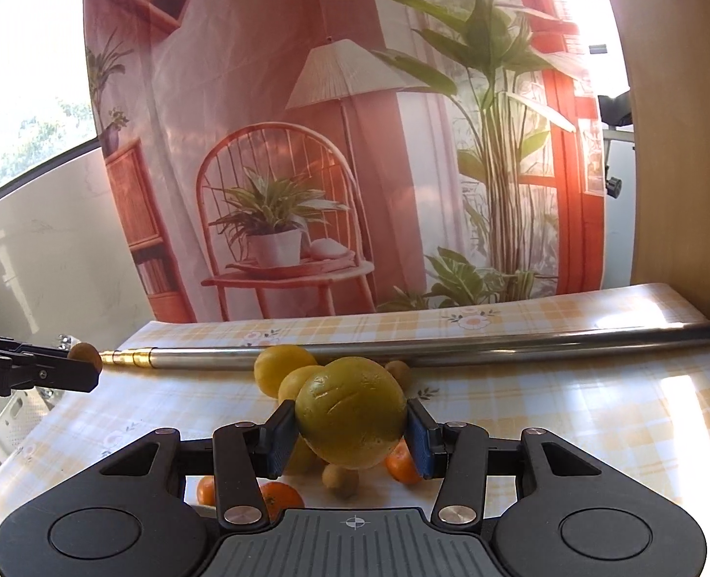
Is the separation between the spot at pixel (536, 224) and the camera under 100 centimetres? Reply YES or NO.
YES.
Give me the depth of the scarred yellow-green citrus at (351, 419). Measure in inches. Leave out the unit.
4.6
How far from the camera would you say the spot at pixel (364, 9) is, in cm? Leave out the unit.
55.1
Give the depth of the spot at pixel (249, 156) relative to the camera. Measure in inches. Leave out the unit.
29.4
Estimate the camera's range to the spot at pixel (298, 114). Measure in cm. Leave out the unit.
68.2
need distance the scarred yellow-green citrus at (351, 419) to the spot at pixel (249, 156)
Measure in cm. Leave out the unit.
75.0
